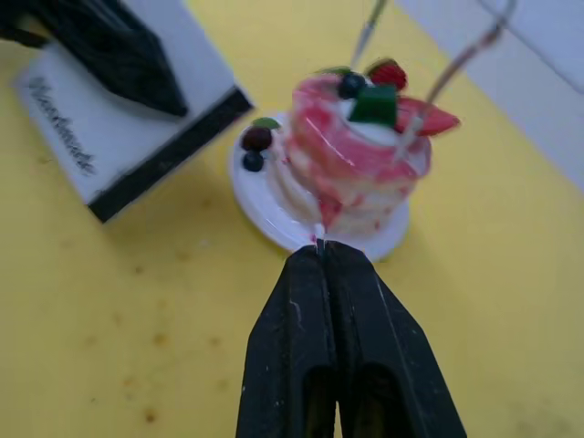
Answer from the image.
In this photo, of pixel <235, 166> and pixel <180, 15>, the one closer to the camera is pixel <180, 15>.
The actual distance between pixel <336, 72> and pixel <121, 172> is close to 11.5 cm.
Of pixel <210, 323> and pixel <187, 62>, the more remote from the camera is pixel <210, 323>.
